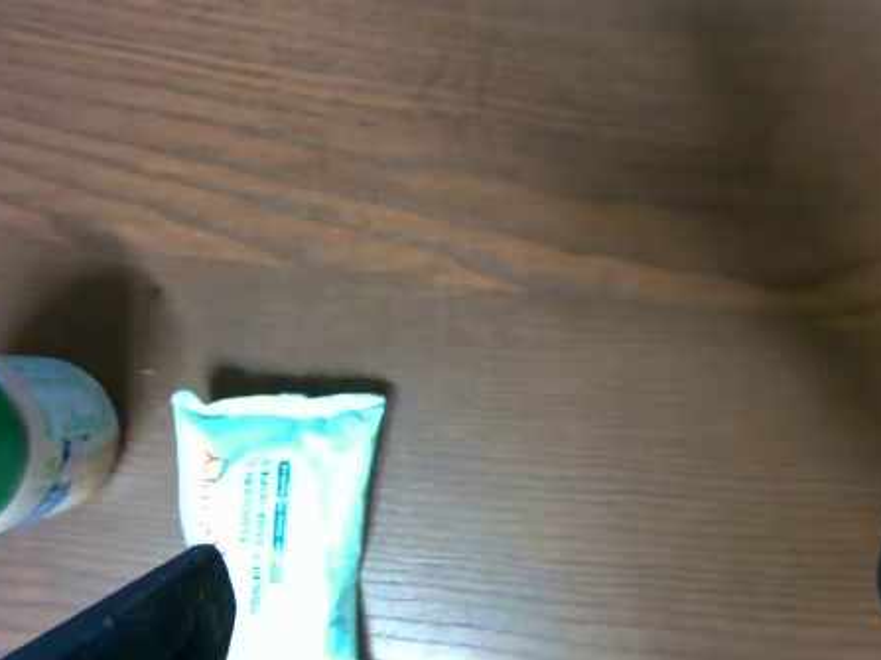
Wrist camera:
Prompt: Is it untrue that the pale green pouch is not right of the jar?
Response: yes

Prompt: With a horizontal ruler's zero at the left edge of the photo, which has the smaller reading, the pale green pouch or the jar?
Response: the jar

